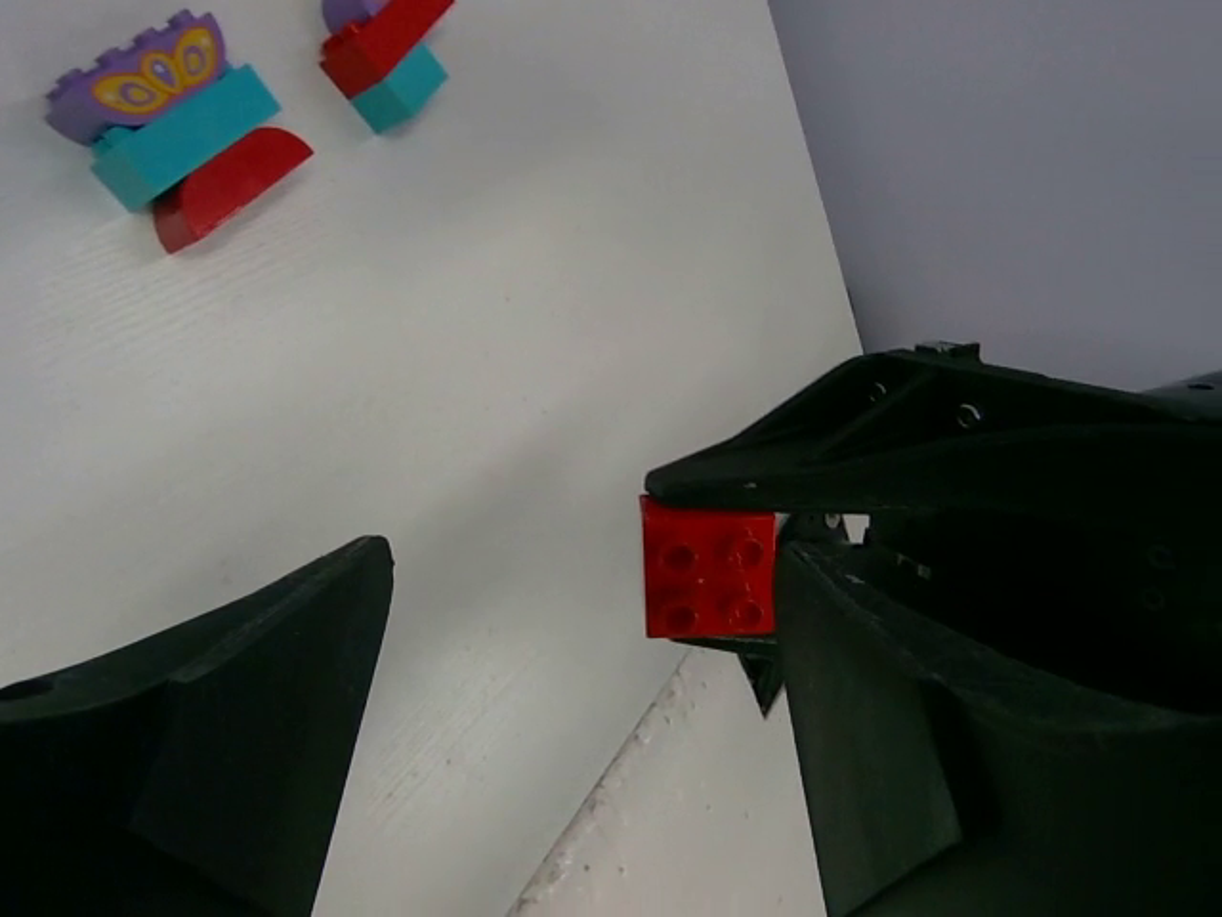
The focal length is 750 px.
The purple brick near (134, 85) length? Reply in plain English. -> The longest measurement of the purple brick near (134, 85) is around 6.7 centimetres.
